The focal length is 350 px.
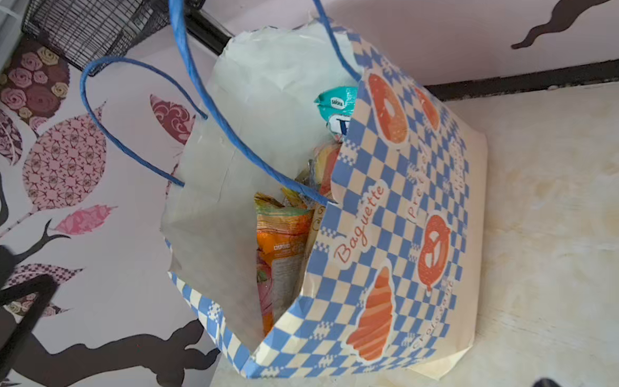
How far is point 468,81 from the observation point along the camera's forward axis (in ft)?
1.624

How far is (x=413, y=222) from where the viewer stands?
0.249 metres

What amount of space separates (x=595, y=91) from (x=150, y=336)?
0.734 metres

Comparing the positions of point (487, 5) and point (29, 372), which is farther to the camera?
point (29, 372)

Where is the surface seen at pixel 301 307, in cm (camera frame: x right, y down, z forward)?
(-0.3, 5.6, 18.9)

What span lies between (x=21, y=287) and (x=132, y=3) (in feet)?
1.310

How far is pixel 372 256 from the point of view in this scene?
21.9 centimetres

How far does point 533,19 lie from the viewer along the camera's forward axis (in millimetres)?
373

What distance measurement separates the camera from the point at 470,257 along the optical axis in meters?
0.315

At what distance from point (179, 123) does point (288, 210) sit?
379 mm

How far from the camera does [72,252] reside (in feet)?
1.898

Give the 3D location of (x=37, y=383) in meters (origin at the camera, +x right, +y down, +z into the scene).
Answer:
(-0.387, 0.258, 0.566)

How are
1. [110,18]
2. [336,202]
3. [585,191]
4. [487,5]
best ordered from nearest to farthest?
[336,202] → [585,191] → [487,5] → [110,18]

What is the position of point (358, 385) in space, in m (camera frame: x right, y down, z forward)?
(0.063, 0.220, 0.425)

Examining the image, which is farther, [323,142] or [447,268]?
[323,142]

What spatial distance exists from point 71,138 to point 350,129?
20.05 inches

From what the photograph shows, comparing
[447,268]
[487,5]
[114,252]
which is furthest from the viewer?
[114,252]

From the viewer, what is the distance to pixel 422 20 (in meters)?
0.448

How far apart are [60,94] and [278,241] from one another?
42.2cm

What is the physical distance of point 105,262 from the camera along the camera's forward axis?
1.982ft

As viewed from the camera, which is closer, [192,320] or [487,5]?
[487,5]

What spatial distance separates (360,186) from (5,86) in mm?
535

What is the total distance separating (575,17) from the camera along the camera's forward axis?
13.69 inches
